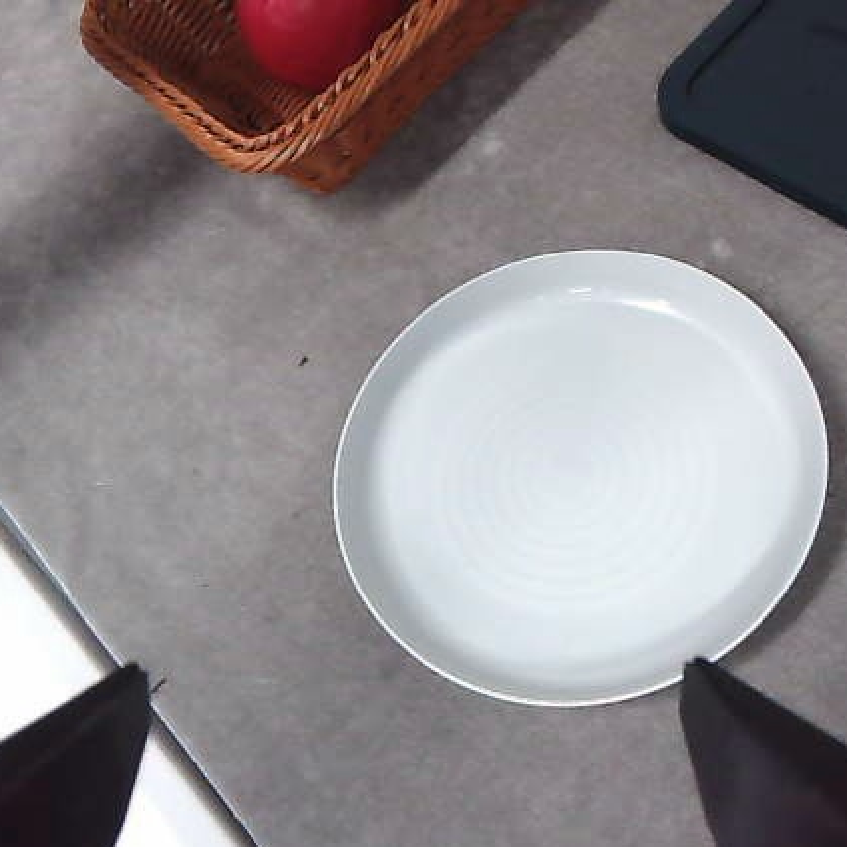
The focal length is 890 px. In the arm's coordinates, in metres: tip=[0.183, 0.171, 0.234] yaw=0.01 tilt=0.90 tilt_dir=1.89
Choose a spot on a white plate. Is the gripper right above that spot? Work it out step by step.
White plate: at (583, 474)
Spot straight below the gripper: (634, 835)
Offset right in the picture ≈ -0.005 m
Offset up in the picture ≈ 0.131 m
Picture right, in the arm's axes = (cos(yaw), sin(yaw)) = (cos(0.01), sin(0.01)) = (1.000, 0.010)
Picture up, in the arm's axes = (-sin(yaw), cos(yaw)) = (-0.010, 1.000)
Move = offset right × picture right + offset up × picture up = -0.005 × (1.000, 0.010) + 0.131 × (-0.010, 1.000) = (-0.006, 0.131) m
Goal = tip + move = (0.183, 0.171) + (-0.006, 0.131) = (0.177, 0.302) m
Distance to move = √((-0.006)² + 0.131²) = 0.131 m
Lined up (within 0.02 m)? 0.131 ≥ 0.02, so no
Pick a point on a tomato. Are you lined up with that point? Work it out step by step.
Tomato: at (305, 32)
Spot straight below the gripper: (634, 835)
Offset right in the picture ≈ -0.107 m
Offset up in the picture ≈ 0.343 m
Picture right, in the arm's axes = (cos(yaw), sin(yaw)) = (cos(0.01), sin(0.01)) = (1.000, 0.010)
Picture up, in the arm's axes = (-sin(yaw), cos(yaw)) = (-0.010, 1.000)
Move = offset right × picture right + offset up × picture up = -0.107 × (1.000, 0.010) + 0.343 × (-0.010, 1.000) = (-0.110, 0.342) m
Goal = tip + move = (0.183, 0.171) + (-0.110, 0.342) = (0.073, 0.513) m
Distance to move = √((-0.110)² + 0.342²) = 0.359 m
Lined up (within 0.02 m)? 0.359 ≥ 0.02, so no
